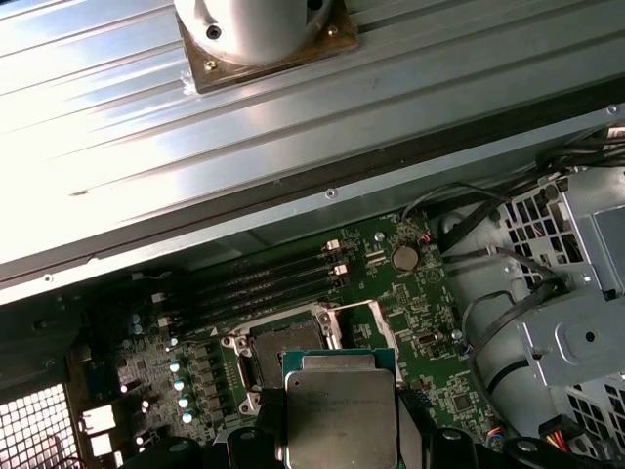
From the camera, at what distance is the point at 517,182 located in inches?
11.84

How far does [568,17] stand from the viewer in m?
0.34

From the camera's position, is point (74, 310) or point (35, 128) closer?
point (74, 310)

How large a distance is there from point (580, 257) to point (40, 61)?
0.48 metres

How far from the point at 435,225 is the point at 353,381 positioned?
0.23 m

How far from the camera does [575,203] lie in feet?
0.80

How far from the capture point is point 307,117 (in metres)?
0.34

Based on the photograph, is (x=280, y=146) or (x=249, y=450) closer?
(x=249, y=450)

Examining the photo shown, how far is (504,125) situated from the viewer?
0.588 feet

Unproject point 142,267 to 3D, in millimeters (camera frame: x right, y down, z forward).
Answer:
(-126, 20, 285)

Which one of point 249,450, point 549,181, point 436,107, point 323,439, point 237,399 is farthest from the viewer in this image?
point 436,107

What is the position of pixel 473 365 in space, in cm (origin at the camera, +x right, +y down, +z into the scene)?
(12.6, 9.9, 30.2)

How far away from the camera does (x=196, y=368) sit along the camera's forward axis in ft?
1.04

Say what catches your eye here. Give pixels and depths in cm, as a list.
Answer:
- cpu cover [364,322]: 31.7 cm

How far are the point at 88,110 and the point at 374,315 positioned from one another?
0.32 meters

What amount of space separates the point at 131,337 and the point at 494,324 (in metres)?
0.28

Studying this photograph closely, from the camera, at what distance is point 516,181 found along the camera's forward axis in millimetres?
303

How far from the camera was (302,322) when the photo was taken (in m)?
0.32
